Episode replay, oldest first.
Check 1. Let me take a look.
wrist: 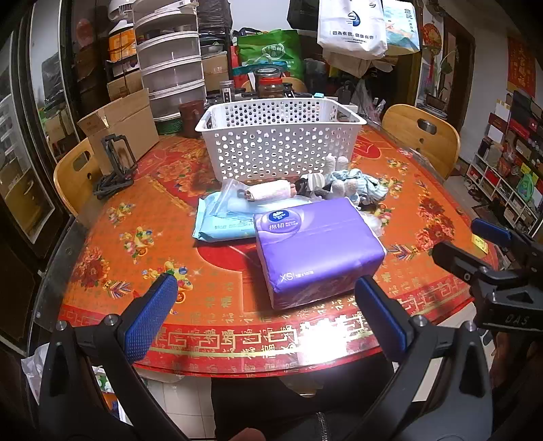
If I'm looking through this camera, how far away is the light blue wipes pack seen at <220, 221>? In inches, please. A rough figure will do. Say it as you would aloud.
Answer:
twelve inches
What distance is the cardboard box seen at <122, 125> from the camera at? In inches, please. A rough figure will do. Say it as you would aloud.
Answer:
seventeen inches
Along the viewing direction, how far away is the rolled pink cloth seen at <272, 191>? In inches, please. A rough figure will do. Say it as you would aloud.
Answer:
eleven inches
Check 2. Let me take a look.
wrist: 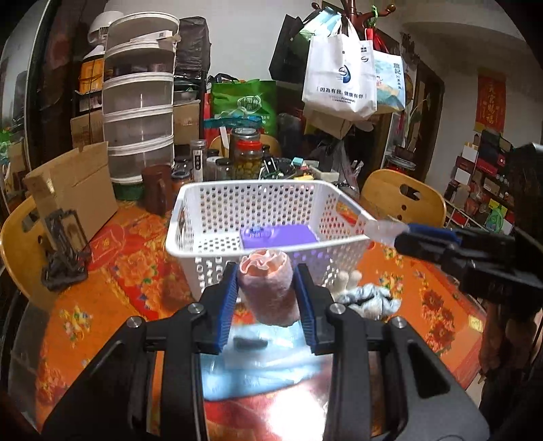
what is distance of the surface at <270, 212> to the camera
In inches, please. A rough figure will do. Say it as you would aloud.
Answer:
eighteen inches
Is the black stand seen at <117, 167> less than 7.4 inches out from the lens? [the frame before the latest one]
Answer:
no
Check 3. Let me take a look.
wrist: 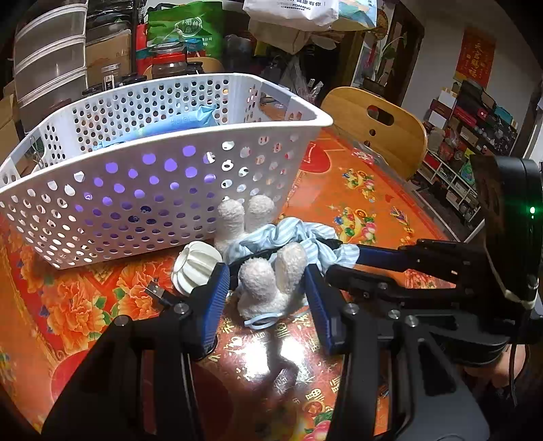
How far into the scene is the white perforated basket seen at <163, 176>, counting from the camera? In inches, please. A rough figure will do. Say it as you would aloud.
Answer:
four inches
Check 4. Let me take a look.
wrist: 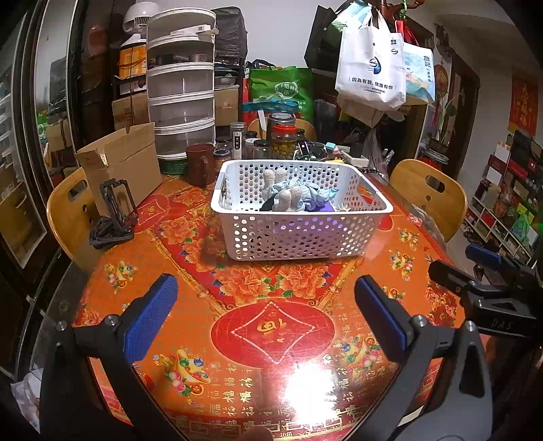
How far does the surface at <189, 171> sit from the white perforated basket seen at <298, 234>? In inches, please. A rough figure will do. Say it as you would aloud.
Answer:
seventeen inches
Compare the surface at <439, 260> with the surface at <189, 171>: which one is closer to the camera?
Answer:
the surface at <439, 260>
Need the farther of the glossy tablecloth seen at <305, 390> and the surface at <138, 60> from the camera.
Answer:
the surface at <138, 60>
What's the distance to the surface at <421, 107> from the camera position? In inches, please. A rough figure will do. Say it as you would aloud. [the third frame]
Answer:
eighty-one inches
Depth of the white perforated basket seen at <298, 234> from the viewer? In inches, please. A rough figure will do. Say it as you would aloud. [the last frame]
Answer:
thirteen inches
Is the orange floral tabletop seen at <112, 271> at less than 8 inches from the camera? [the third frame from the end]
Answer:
no
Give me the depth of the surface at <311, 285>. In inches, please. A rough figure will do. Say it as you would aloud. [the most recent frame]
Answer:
fourteen inches
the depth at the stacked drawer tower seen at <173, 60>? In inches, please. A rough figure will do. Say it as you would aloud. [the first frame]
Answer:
twenty inches
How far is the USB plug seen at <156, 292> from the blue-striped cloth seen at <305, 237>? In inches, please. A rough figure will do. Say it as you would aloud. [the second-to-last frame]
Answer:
five inches
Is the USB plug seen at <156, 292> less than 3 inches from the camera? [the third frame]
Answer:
no
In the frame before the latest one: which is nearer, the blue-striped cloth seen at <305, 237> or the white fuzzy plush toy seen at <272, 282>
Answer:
the white fuzzy plush toy
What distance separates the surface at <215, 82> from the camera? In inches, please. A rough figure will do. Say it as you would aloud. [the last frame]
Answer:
thirty-five inches
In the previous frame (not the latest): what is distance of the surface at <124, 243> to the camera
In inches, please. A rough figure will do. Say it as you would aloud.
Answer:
six inches
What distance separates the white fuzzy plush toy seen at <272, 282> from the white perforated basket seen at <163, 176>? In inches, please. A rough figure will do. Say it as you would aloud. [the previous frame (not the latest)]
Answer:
four inches
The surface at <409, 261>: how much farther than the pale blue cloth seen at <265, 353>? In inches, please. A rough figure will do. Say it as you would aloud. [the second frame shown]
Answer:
eight inches
